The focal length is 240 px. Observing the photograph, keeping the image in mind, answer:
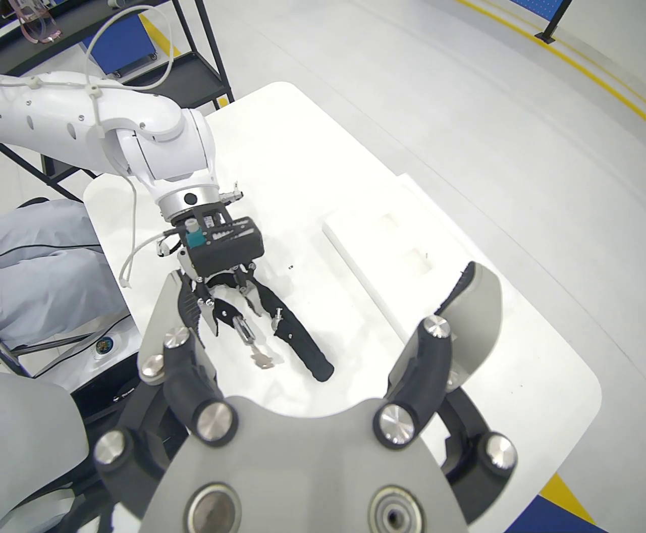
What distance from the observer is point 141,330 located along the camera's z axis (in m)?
0.425

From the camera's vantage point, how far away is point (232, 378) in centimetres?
39.9

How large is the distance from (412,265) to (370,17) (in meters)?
2.413

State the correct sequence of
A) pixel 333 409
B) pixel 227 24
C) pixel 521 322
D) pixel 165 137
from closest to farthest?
pixel 165 137
pixel 333 409
pixel 521 322
pixel 227 24

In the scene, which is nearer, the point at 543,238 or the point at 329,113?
the point at 543,238

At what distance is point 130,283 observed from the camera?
462mm

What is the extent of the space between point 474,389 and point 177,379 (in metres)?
0.479

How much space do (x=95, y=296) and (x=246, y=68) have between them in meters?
1.728

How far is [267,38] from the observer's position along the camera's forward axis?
174.7 centimetres

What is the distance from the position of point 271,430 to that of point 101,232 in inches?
25.14

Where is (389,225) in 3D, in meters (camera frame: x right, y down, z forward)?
(0.146, -0.055, 0.462)

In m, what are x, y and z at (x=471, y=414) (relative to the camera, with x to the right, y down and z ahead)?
(0.054, 0.054, 0.076)

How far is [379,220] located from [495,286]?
1.286 ft

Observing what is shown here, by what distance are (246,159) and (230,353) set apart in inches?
16.68

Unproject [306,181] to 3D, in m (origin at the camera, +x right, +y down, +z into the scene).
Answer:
(-0.016, -0.163, 0.539)

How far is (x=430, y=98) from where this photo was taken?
148.6 cm

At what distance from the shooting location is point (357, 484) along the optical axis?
0.047m

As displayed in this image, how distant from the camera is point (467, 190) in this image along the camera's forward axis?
4.058 ft

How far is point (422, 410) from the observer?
2.44 inches

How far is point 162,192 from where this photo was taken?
0.279m

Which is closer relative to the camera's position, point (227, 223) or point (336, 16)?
point (227, 223)

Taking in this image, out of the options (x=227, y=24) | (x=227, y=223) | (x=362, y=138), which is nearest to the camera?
(x=227, y=223)

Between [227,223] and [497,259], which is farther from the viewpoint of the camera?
[497,259]
